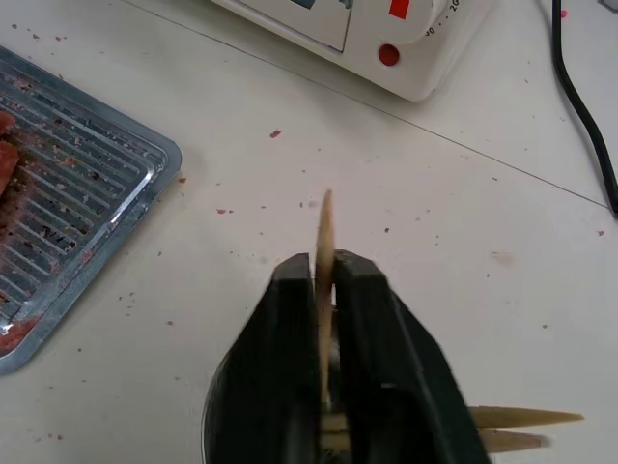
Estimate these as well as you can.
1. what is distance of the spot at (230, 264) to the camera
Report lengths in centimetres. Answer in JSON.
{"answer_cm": 21.0}
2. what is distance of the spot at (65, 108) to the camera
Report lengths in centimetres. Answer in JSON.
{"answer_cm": 23.7}
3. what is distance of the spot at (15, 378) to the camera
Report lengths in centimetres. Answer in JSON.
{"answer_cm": 17.8}
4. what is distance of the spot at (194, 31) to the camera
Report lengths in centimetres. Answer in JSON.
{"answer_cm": 28.7}
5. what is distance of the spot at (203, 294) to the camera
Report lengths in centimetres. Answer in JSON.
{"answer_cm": 20.2}
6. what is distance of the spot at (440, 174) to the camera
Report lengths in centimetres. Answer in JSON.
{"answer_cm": 24.2}
